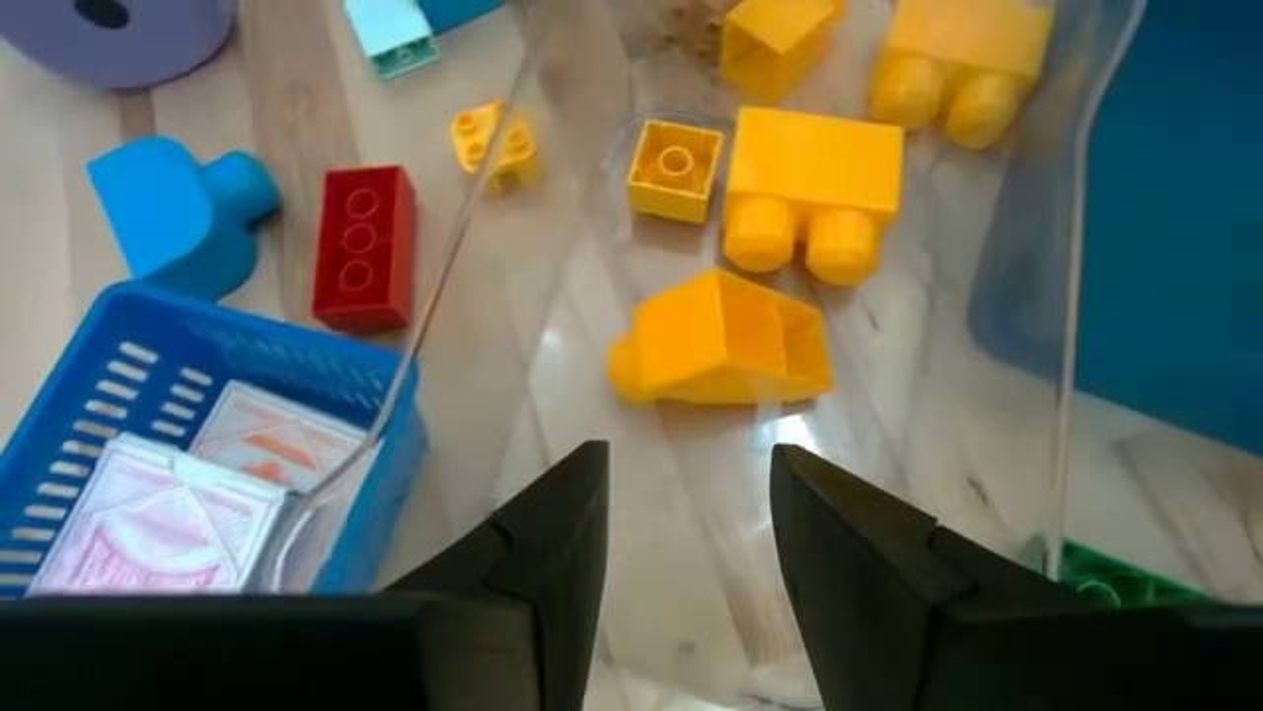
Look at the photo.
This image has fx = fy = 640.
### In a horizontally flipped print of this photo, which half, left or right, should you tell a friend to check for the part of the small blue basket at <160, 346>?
right

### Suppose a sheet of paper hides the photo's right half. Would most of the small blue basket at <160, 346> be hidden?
no

